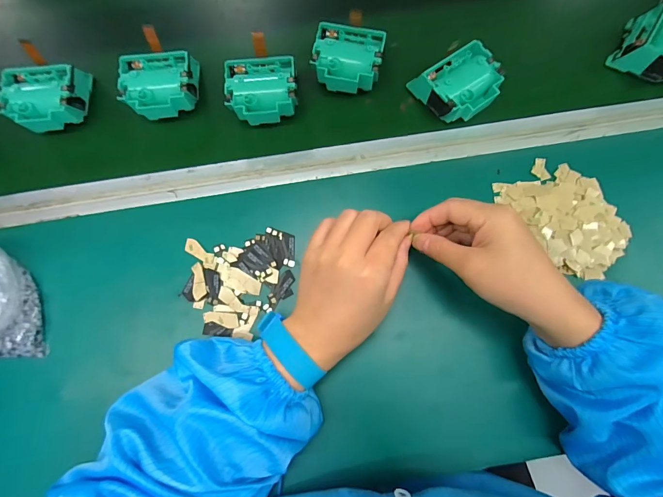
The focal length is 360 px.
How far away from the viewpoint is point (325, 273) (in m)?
0.284

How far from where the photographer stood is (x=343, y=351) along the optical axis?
0.295m

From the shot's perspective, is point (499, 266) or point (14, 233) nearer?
point (499, 266)

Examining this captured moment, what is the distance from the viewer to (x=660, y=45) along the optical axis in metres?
0.370

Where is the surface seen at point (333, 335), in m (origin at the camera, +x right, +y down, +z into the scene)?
(0.002, 0.071, 0.287)

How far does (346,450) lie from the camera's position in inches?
13.22

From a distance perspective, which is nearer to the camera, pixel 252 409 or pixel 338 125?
pixel 252 409

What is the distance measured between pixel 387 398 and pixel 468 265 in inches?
6.16

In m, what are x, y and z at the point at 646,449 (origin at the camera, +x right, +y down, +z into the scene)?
(0.224, 0.143, 0.253)

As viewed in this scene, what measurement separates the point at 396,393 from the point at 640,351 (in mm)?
193

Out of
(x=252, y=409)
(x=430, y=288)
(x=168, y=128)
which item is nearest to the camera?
(x=252, y=409)

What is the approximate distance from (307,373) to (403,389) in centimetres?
10.3

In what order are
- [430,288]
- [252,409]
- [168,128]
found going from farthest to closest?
[168,128] > [430,288] > [252,409]

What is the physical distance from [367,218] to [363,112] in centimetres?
17.5

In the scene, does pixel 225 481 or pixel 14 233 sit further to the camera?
pixel 14 233

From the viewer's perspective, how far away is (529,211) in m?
0.366

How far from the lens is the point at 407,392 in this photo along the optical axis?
1.128 ft

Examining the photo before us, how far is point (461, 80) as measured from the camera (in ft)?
1.219

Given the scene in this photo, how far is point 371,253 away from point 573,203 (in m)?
0.240

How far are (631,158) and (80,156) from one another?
832 mm

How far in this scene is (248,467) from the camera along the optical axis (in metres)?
0.272

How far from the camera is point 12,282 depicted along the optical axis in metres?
0.343

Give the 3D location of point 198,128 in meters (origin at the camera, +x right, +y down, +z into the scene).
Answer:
(-0.155, -0.140, 0.415)
